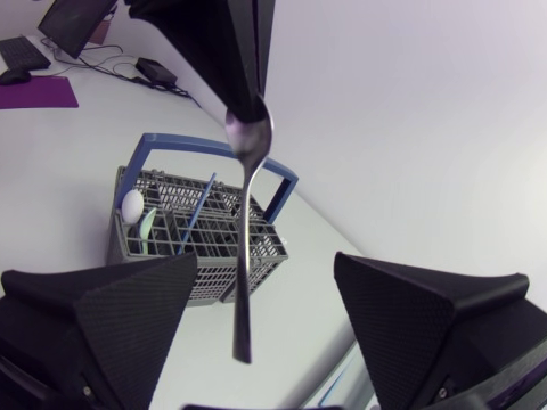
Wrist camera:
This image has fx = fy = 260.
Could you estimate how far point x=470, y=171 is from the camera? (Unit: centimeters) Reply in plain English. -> Point x=470, y=171 appears at a camera distance of 59 centimetres.
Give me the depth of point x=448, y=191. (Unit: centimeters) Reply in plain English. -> From where the picture was taken, point x=448, y=191 is about 63 centimetres away.
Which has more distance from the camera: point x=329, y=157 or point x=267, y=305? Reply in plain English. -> Between point x=267, y=305 and point x=329, y=157, the greater distance from the camera belongs to point x=329, y=157.
